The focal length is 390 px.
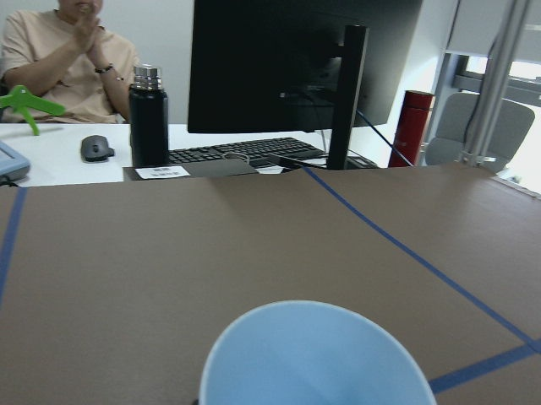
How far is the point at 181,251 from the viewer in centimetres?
39.3

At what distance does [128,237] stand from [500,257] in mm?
420

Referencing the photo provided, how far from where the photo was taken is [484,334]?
1.082 ft

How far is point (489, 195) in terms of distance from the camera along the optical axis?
2.105 ft

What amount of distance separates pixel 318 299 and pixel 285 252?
0.252 feet

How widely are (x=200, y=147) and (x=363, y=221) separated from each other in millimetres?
579

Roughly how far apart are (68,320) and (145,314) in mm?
55

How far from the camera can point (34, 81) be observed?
1.310 m

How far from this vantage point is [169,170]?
26.78 inches

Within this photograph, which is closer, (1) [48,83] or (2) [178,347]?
(2) [178,347]

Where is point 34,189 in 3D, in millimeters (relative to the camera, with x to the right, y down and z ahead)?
(-292, -14, 480)

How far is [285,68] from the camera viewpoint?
704 millimetres

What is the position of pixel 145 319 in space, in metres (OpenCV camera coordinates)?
(-0.097, 0.092, 0.302)

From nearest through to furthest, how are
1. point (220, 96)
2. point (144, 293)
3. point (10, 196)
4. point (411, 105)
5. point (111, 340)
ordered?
1. point (111, 340)
2. point (144, 293)
3. point (10, 196)
4. point (220, 96)
5. point (411, 105)

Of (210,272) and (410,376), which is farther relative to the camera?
(210,272)

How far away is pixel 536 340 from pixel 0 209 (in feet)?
1.777

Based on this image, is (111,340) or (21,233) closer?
(111,340)

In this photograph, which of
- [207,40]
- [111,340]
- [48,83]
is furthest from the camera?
[48,83]

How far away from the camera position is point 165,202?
488 mm

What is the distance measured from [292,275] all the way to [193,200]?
189 mm

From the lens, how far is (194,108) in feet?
2.117

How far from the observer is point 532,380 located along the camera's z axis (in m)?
0.289

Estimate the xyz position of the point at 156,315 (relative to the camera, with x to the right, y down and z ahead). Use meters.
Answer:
(-0.089, 0.090, 0.306)
